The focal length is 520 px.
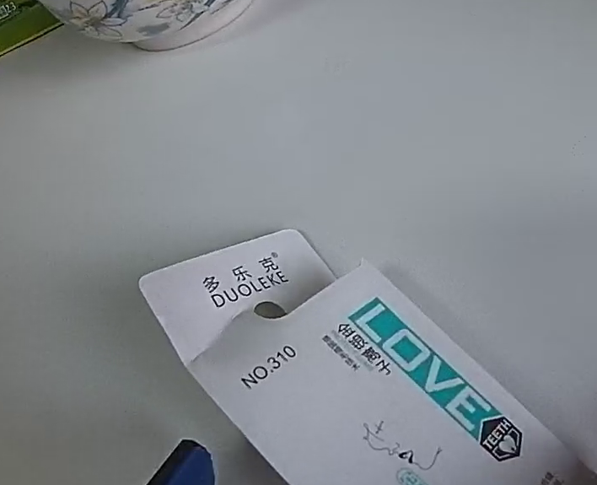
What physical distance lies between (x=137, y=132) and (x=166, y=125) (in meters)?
0.013

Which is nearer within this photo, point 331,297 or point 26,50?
point 331,297

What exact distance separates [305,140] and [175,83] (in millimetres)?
70

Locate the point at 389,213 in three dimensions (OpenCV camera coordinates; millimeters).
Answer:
(27, -9, 150)

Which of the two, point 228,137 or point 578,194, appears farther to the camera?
point 228,137

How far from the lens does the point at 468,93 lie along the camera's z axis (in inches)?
6.46

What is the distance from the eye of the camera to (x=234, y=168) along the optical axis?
172mm

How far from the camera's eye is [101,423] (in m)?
0.144

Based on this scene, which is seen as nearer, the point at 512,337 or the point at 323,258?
the point at 512,337

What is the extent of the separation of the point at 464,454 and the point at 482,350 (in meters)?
0.032

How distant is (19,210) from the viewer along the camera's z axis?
195 millimetres

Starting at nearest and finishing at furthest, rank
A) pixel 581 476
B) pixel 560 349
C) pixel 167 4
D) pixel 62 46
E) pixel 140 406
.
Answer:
1. pixel 581 476
2. pixel 560 349
3. pixel 140 406
4. pixel 167 4
5. pixel 62 46

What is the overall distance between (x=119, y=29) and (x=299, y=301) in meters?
0.127

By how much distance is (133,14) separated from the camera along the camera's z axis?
0.170 meters

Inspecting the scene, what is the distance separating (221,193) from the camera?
169 millimetres

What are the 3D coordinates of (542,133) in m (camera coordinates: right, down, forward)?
(0.076, -0.037, 0.150)

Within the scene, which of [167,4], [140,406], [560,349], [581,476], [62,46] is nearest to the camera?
[581,476]

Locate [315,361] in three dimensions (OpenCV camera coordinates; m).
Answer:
(0.004, 0.028, 0.121)

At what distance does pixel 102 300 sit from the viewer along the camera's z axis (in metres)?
0.163

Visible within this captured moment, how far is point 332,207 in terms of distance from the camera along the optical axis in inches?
6.13

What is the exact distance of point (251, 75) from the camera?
0.192 metres

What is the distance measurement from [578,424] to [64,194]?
0.193m

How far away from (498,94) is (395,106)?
0.035 m
